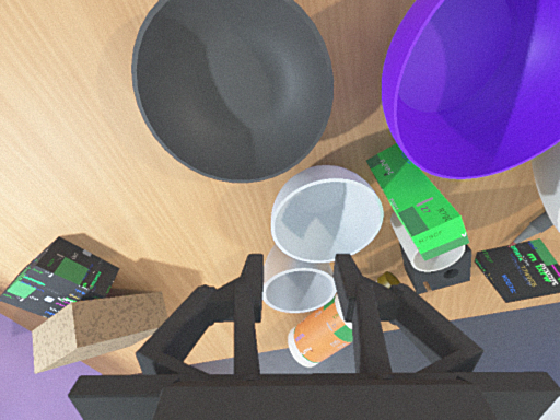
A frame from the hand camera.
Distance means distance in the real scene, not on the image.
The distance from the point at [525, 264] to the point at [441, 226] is 26.4 cm.
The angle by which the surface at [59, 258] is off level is 90 degrees.
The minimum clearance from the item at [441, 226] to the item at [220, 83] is 6.8 cm.
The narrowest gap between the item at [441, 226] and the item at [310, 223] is 0.6 cm.
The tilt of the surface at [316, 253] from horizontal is 85 degrees.
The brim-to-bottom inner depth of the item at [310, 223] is 5.0 cm.
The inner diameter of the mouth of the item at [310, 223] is 9.3 cm.
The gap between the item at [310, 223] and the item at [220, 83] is 1.1 cm.
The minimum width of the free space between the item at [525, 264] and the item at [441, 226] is 18.8 cm.
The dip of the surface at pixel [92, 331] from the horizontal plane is 90 degrees.
